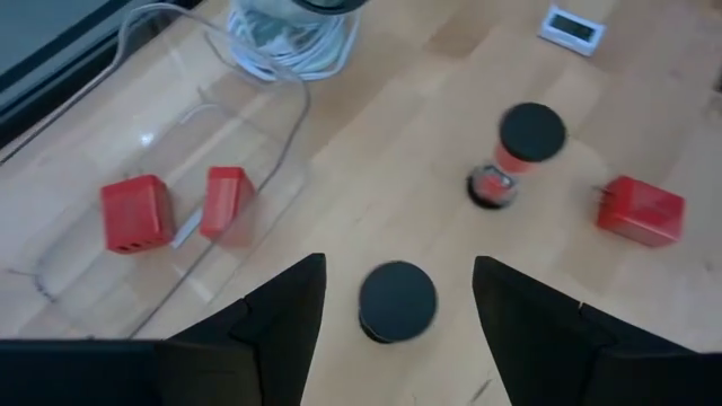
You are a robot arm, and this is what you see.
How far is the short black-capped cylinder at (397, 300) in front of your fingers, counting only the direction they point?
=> 3.3 inches.
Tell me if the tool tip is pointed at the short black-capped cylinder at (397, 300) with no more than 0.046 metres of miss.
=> no
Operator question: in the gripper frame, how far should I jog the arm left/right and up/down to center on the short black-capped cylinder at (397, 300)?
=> Right: 0.3 inches, down: 2.7 inches.
